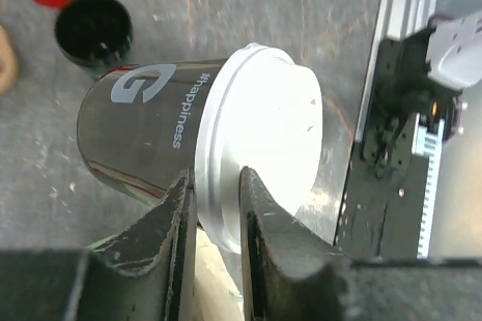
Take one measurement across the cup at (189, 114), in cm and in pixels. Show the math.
Real size ≈ 11.3 cm
Endpoints: (110, 71), (313, 182)
Size in pixels = √((313 − 110)² + (182 − 71)²) = 231 px
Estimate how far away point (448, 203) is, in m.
0.572
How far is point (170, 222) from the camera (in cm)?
9.3
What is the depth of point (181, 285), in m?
0.075
